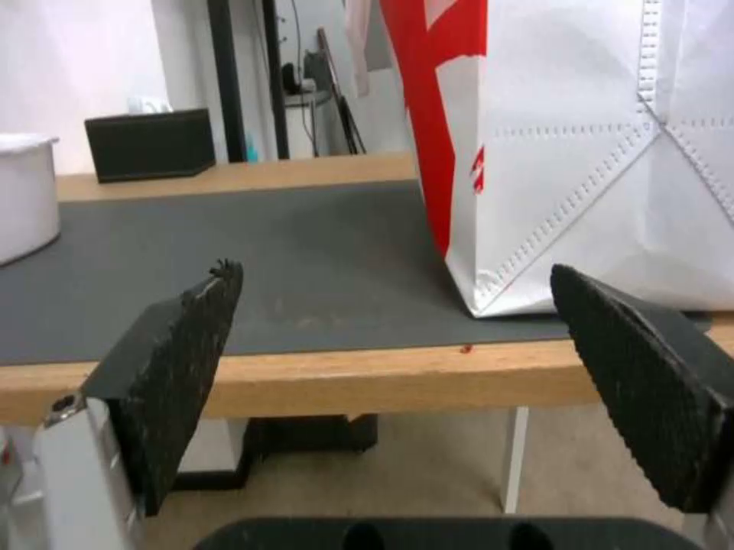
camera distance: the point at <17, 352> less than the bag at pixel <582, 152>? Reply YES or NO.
NO

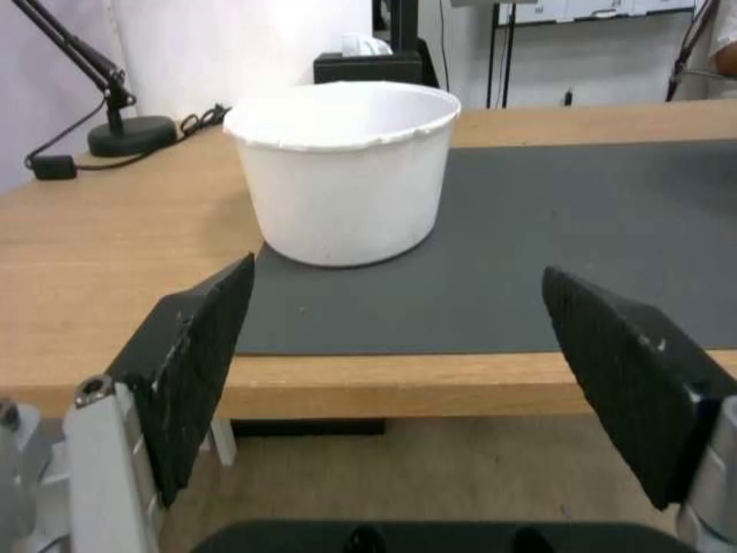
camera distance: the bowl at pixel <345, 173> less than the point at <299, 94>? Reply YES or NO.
YES

